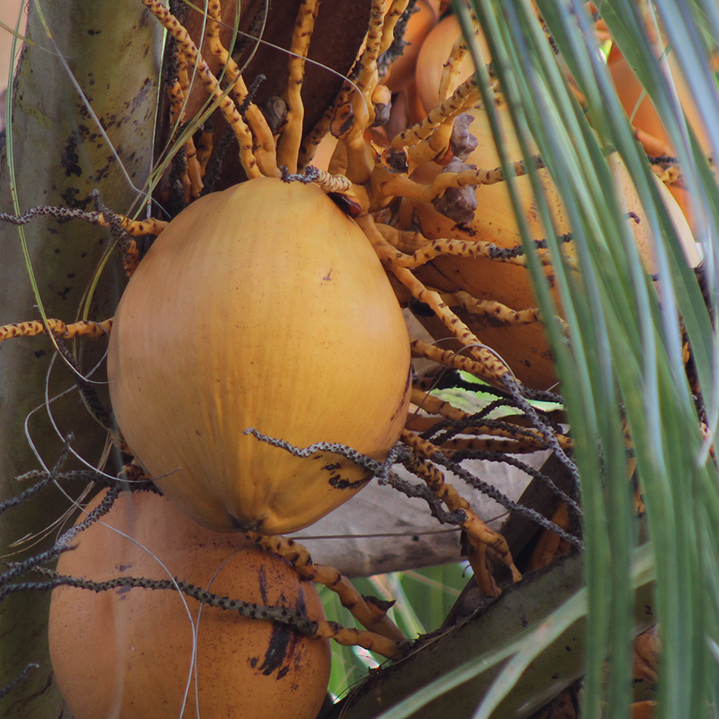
> please estimate depth for the point at (161, 195)
(A) 27 centimeters
(B) 110 centimeters
(C) 55 centimeters
(D) 221 centimeters
B
> please estimate depth for the unripe coconut at (258, 357)
(A) 49 centimeters
(B) 27 centimeters
(C) 89 centimeters
C
> please estimate depth for the orange inflorescence stalk at (191, 52)
(A) 97 centimeters
(B) 156 centimeters
A
> please estimate depth for the point at (275, 333)
(A) 183 centimeters
(B) 89 centimeters
B
> please estimate depth for the point at (285, 481)
(A) 202 centimeters
(B) 93 centimeters
B
> please estimate depth for the point at (3, 474)
(A) 55 centimeters
(B) 27 centimeters
(C) 13 centimeters
(D) 114 centimeters
D
